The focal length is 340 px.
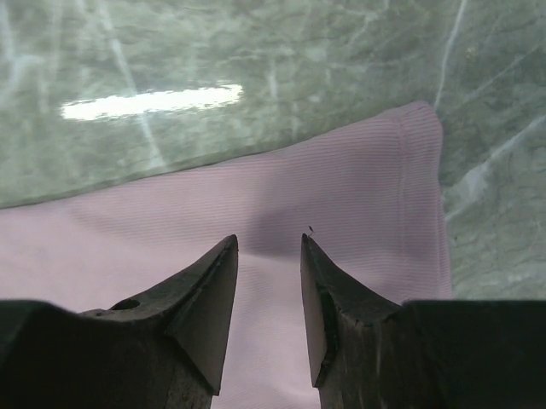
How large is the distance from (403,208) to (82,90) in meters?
0.165

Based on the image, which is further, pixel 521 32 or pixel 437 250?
pixel 437 250

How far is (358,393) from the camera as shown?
5.6 cm

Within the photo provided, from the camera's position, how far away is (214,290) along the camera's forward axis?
0.102m

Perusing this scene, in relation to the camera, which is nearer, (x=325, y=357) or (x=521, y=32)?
(x=325, y=357)

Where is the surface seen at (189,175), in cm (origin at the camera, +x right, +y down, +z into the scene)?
(-4.5, -1.3, 16.7)

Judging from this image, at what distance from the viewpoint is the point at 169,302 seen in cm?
7.8

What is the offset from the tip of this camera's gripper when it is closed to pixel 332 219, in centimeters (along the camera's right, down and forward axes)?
(3.2, -1.0, 2.2)

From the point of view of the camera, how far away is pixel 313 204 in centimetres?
16.9

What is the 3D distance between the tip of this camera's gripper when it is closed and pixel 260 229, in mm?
26

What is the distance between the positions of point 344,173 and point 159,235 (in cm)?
10.1

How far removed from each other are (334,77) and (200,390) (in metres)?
0.131

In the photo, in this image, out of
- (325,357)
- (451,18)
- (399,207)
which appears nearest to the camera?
(325,357)

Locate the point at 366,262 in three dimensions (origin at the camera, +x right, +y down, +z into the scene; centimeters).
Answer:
(4.6, 3.2, 17.9)

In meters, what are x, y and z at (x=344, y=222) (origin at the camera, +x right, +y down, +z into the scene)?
(0.033, 0.010, 0.172)

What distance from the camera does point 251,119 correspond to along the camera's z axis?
157mm

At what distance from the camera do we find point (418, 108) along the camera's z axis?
0.152 meters

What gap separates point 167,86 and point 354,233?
11.6cm

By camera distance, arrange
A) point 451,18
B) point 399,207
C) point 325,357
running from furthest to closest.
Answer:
point 399,207, point 451,18, point 325,357

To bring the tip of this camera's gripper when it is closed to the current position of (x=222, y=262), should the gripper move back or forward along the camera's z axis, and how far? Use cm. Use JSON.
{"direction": "back", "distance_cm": 3.4}

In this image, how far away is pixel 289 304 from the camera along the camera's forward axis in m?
0.188

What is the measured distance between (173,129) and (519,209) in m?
0.174

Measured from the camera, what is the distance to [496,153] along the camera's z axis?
6.18 inches

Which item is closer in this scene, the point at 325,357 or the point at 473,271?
the point at 325,357

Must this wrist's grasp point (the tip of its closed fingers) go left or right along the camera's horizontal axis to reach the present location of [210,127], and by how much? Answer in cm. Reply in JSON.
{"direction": "left", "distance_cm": 2.8}

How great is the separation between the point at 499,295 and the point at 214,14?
0.199 m

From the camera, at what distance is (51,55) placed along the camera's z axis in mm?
152
